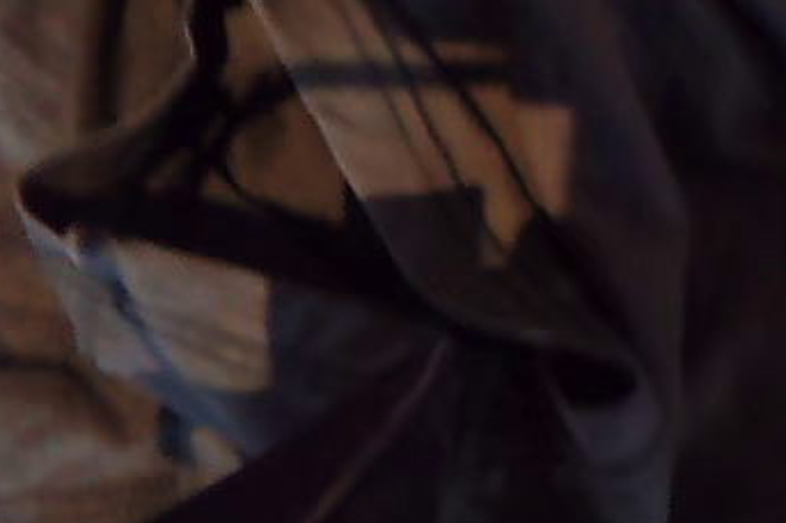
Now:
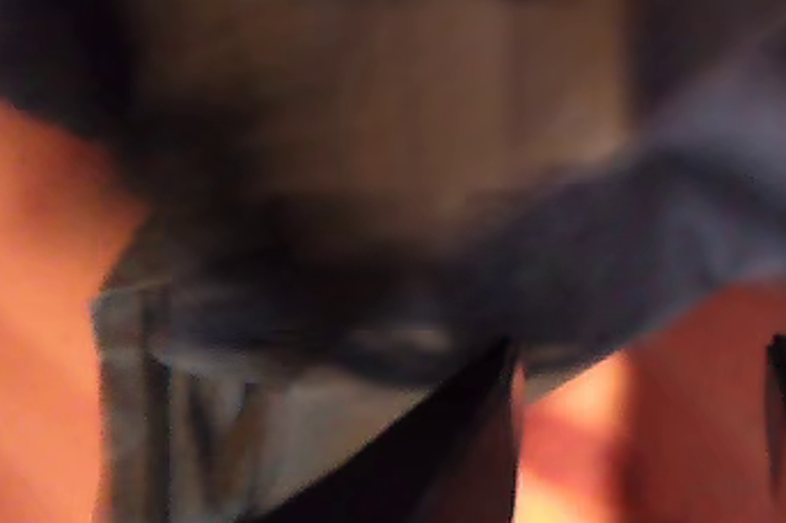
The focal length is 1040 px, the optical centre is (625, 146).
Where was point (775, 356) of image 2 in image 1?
on the gripper
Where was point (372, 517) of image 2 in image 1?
on the gripper
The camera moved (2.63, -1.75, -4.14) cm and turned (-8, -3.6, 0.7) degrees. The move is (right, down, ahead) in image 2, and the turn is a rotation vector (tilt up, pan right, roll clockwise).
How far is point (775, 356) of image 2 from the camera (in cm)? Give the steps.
Same point in image 1: it moves with the camera, so can't triangulate
Estimated depth: about 12.4 cm
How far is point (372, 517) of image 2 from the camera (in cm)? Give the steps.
Same point in image 1: it moves with the camera, so can't triangulate
Estimated depth: about 8.7 cm
